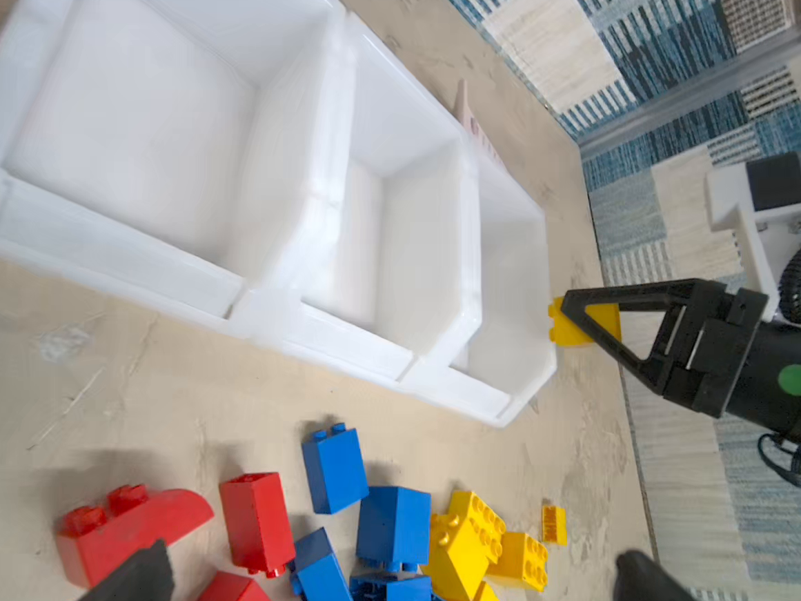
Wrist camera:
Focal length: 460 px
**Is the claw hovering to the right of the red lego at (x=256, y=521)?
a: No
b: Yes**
b: Yes

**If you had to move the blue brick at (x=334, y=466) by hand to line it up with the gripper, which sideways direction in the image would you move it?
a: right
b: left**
a: right

